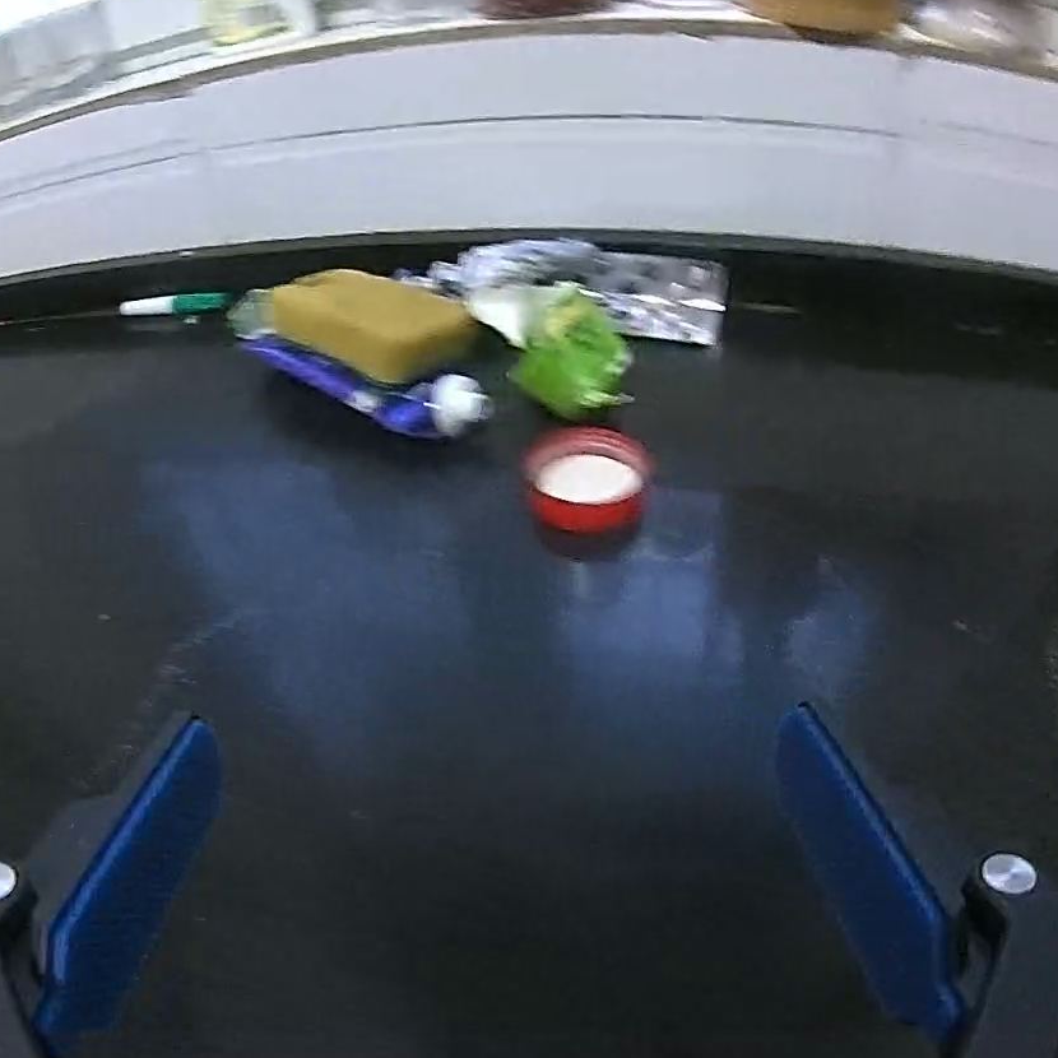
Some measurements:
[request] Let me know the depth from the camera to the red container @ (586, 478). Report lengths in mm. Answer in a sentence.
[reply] The z-distance from the camera to the red container @ (586, 478) is 330 millimetres.
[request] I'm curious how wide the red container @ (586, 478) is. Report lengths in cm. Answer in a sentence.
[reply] A grasp on the red container @ (586, 478) requires a jaw opening of about 5.2 centimetres.
